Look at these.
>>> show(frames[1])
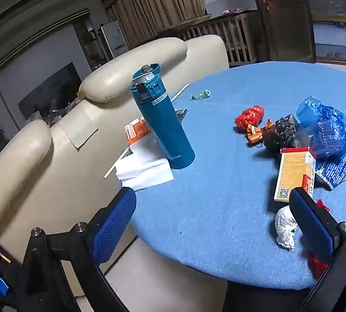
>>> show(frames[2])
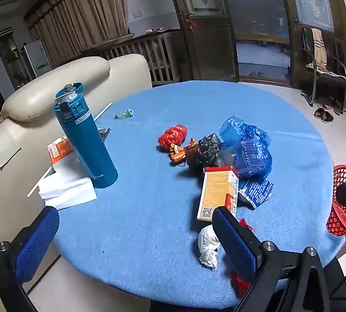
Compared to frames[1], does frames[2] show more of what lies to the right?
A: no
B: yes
B
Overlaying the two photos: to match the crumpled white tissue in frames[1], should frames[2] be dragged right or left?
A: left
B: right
B
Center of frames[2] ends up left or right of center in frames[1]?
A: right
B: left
A
